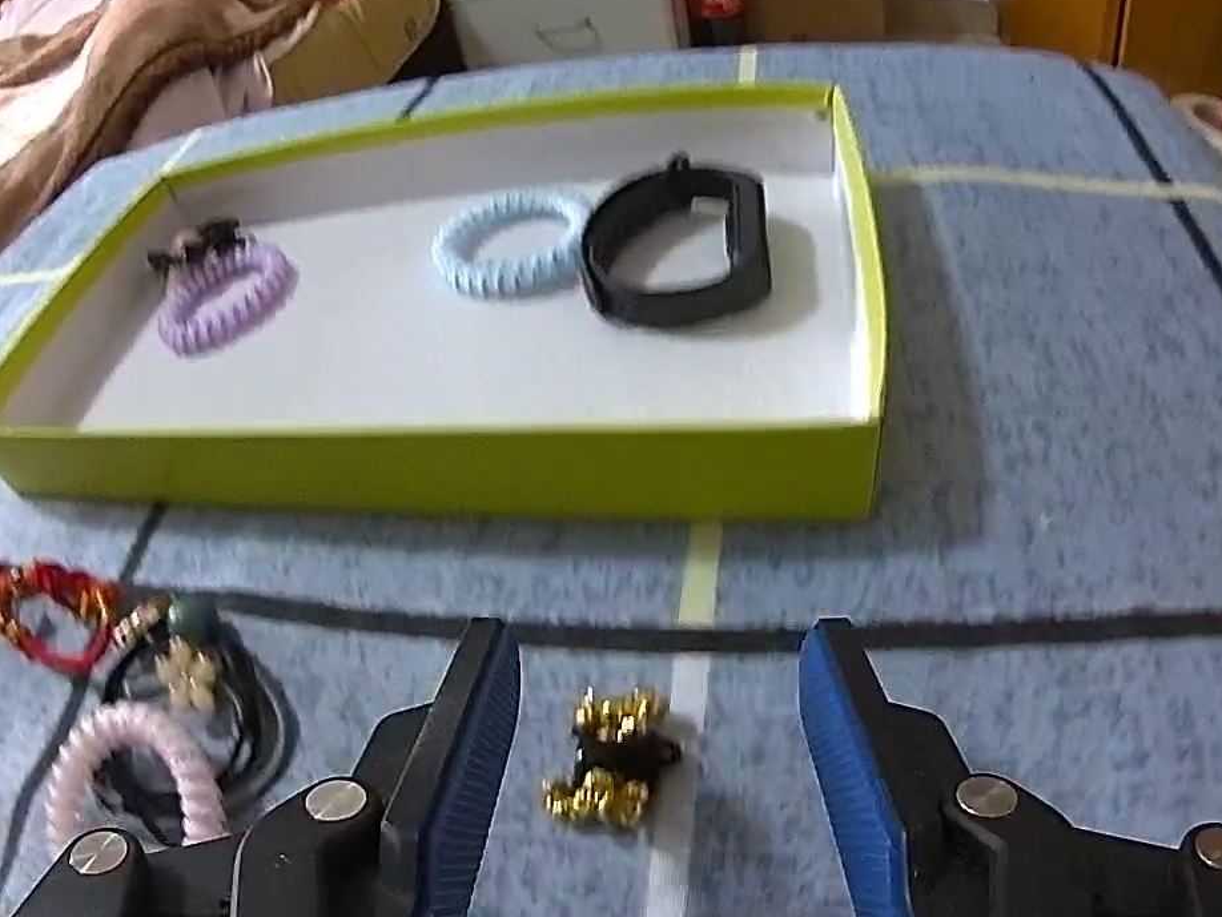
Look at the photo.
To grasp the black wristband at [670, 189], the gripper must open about 5 cm.
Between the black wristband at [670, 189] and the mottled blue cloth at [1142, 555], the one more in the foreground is the mottled blue cloth.
